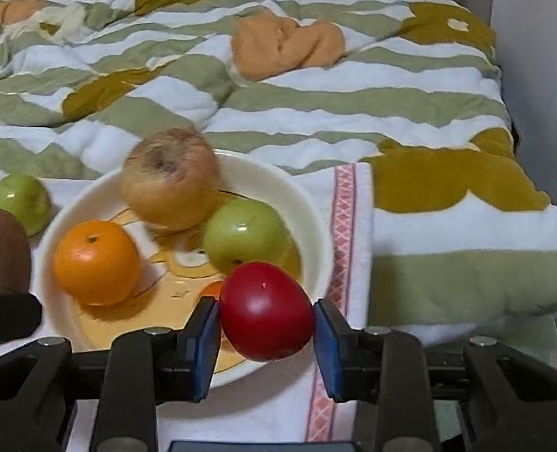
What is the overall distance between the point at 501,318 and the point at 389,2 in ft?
2.705

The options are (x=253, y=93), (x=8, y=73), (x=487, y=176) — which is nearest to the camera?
(x=487, y=176)

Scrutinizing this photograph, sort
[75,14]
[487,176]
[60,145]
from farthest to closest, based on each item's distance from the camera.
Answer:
1. [75,14]
2. [60,145]
3. [487,176]

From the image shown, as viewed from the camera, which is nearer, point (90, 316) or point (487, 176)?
point (90, 316)

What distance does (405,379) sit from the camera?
81mm

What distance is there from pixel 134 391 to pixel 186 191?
0.246 m

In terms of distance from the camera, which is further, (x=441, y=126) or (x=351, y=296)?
(x=441, y=126)

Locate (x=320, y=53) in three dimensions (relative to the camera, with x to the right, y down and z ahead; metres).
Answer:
(0.079, -0.319, 0.863)

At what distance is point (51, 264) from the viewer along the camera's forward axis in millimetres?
312

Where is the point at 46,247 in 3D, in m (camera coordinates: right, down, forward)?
(-0.162, 0.017, 0.315)

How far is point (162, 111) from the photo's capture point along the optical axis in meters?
0.721

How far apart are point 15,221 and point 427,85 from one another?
2.414 ft

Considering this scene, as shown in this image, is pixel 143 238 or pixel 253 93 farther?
pixel 253 93

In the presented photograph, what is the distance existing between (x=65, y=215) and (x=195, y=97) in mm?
477

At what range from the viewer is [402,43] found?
34.96 inches

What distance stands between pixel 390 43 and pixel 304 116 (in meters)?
0.285

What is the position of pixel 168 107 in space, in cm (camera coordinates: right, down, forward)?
(-17.1, -18.5, 73.2)

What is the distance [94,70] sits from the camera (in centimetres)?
89.5

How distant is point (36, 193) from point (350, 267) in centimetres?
24.8

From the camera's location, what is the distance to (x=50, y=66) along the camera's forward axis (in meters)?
0.883

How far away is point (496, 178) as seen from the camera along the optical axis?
498mm

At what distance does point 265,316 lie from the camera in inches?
5.22

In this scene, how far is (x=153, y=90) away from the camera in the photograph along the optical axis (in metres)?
0.744
